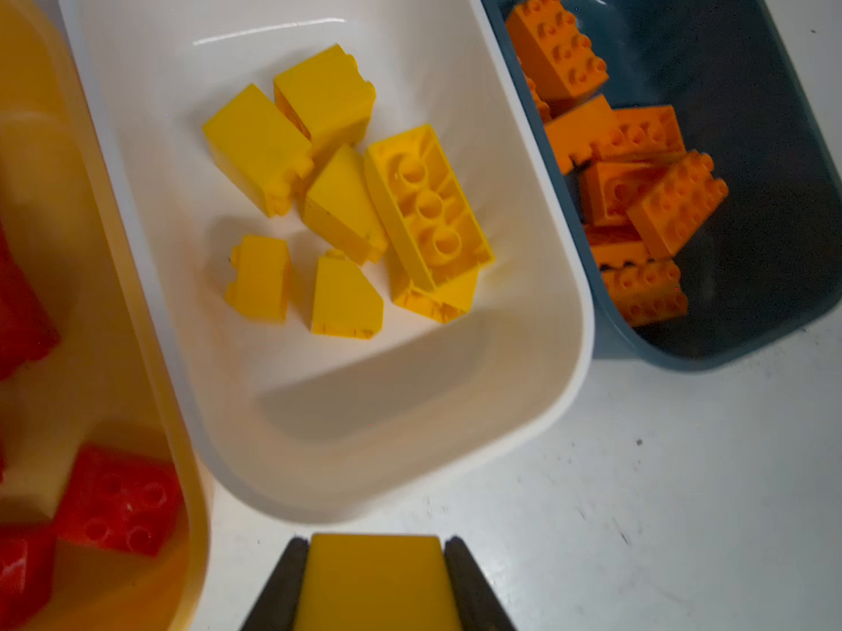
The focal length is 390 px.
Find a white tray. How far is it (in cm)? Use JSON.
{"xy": [546, 309], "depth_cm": 17.5}
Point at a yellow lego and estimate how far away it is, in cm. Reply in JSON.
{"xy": [377, 606], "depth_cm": 7.6}
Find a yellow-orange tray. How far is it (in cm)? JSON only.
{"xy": [152, 355], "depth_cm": 12.6}
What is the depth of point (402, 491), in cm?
13.5
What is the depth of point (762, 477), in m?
0.244
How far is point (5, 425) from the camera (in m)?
0.168
